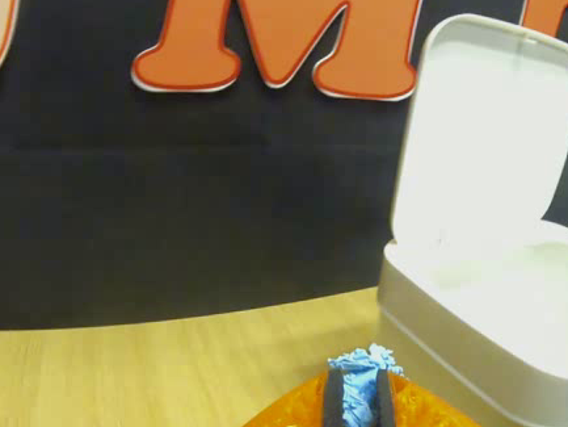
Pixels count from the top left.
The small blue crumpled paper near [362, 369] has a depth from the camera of 0.143 m.
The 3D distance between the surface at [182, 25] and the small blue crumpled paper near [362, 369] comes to 0.412 m.
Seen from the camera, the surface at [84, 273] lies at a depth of 0.509 m.
